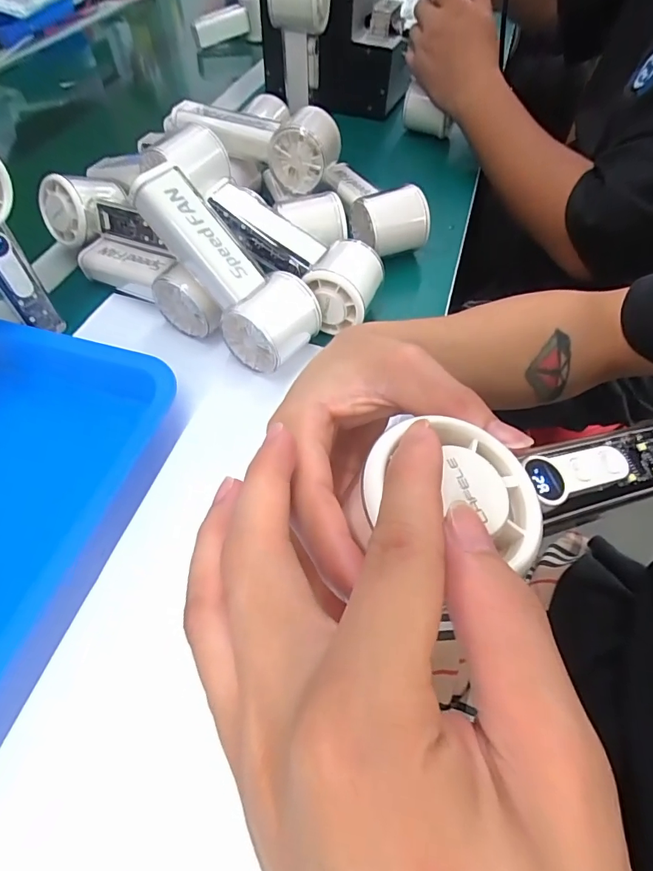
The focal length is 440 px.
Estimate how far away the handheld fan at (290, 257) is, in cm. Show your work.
Edges: (227, 184), (338, 332)
True size ~ 15.0 cm
Size in pixels = sqrt((338 - 227)**2 + (332 - 184)**2) = 185 px
Distance = focal length * true size / size in pixels = 440 * 15.0 / 185 = 35.7 cm
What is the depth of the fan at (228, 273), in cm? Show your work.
Edges: (134, 185), (299, 349)
True size ~ 17.2 cm
Size in pixels = sqrt((299 - 134)**2 + (349 - 185)**2) = 233 px
Distance = focal length * true size / size in pixels = 440 * 17.2 / 233 = 32.5 cm
